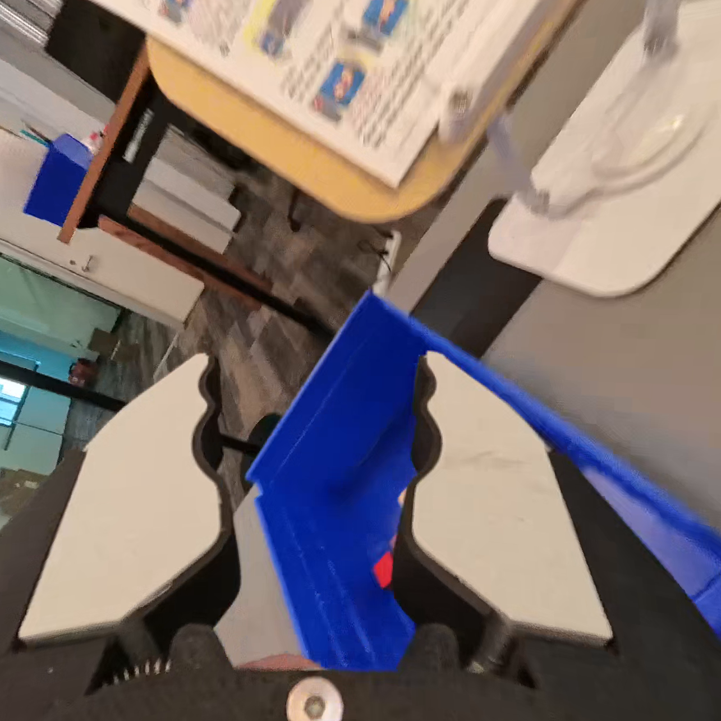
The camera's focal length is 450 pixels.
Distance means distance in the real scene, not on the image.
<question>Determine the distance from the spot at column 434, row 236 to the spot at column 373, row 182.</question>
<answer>roughly 26.2 cm</answer>
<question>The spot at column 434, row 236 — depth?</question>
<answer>roughly 53.2 cm</answer>
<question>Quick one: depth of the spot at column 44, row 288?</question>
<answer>roughly 449.1 cm</answer>
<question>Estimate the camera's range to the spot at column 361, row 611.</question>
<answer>roughly 33.8 cm</answer>
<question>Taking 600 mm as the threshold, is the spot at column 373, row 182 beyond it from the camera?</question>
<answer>no</answer>
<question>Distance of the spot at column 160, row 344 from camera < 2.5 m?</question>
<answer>no</answer>
